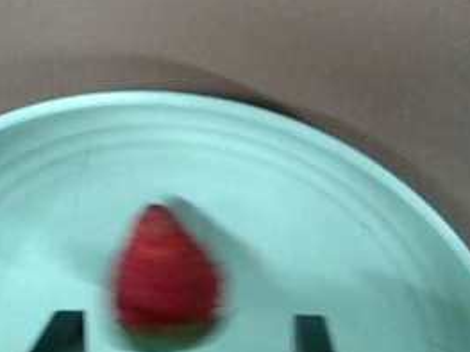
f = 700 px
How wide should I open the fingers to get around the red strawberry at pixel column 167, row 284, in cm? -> About 2.6 centimeters.
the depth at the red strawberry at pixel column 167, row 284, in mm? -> About 184 millimeters.
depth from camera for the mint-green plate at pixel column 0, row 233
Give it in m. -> About 0.202 meters.
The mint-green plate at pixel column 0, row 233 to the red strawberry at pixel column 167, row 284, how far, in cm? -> About 5.5 centimeters.
